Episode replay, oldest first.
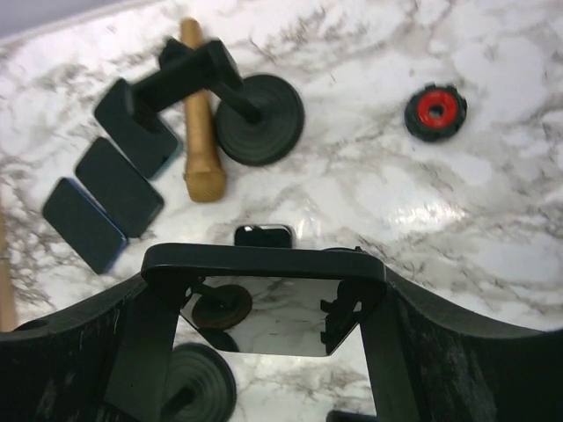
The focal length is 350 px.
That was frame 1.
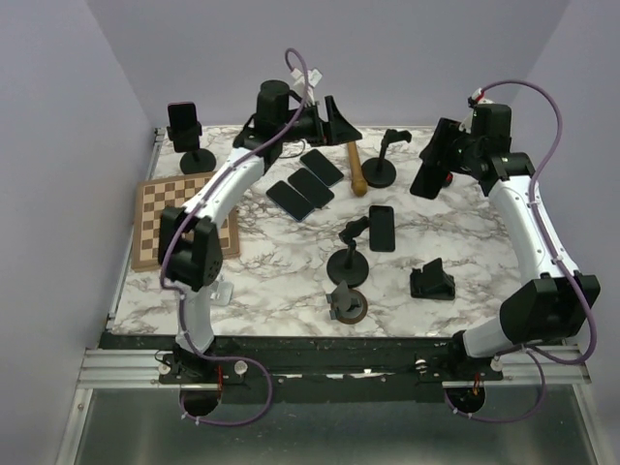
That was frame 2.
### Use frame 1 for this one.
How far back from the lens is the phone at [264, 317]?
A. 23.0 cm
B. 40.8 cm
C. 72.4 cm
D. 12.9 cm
D

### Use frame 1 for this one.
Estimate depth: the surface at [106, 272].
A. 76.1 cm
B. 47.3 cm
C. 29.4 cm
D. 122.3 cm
B

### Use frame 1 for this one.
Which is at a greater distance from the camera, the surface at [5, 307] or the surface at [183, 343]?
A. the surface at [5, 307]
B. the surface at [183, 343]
A

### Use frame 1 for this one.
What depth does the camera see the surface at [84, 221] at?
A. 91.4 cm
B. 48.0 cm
B

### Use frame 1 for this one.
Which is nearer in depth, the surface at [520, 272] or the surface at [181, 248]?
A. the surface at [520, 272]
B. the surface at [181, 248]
B

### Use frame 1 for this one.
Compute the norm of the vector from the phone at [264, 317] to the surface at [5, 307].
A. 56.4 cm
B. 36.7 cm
A

